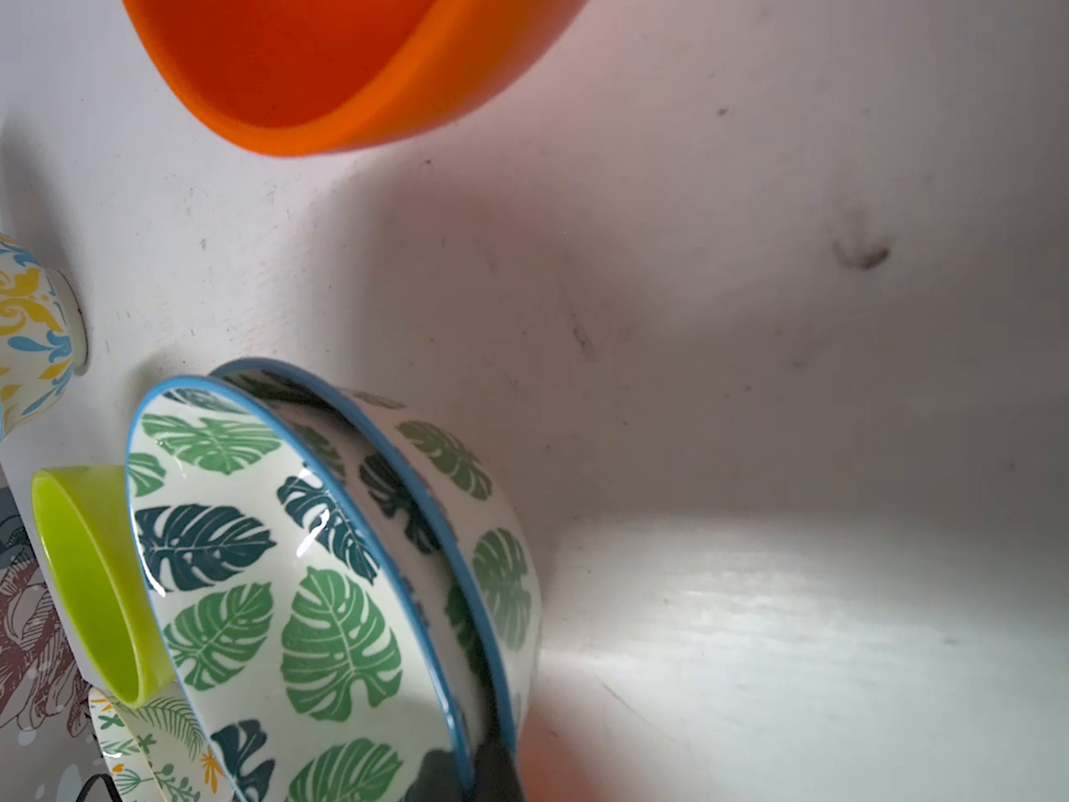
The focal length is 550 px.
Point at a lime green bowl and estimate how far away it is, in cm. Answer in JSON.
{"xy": [76, 496], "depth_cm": 22.4}
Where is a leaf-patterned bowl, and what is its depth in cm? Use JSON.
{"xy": [309, 675], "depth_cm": 16.3}
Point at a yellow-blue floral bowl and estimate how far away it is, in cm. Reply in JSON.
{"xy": [1, 303], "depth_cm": 26.9}
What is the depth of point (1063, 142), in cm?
7.3
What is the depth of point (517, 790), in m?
0.082
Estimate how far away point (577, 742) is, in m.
0.162
